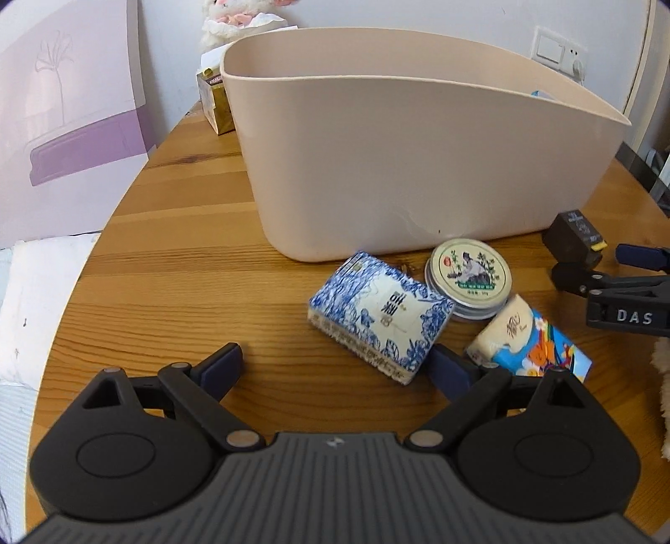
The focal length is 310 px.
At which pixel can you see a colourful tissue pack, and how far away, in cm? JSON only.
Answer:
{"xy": [530, 341], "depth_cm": 13.7}

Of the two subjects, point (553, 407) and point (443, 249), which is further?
point (443, 249)

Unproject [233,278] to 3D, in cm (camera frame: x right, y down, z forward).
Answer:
(-6.4, 0.3, 19.1)

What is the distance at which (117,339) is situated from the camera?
0.160 metres

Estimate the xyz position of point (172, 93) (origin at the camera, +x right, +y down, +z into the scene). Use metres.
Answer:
(-0.327, -0.362, 0.490)

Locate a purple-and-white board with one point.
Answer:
(71, 96)

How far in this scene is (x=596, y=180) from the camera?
0.563 feet

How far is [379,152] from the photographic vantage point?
12.5 cm

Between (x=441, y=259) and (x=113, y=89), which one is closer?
(x=441, y=259)

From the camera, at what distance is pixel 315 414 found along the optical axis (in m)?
0.139

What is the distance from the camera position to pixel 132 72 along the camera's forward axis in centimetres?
37.6

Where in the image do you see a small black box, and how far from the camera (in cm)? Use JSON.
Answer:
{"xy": [572, 243], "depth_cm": 18.3}

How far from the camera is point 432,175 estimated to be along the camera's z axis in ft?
0.463

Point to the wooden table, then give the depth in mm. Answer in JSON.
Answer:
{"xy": [176, 260], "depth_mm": 201}

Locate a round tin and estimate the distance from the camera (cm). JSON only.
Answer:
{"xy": [468, 278], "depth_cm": 16.4}

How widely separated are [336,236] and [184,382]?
111 mm

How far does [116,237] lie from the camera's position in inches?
8.56

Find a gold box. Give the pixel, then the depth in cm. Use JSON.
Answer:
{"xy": [216, 98], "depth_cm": 28.7}

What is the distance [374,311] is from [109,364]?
162mm

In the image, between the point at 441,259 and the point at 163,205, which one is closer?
the point at 441,259

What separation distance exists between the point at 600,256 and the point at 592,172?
0.063m

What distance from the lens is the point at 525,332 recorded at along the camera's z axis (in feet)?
0.461

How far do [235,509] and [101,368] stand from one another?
0.548 ft
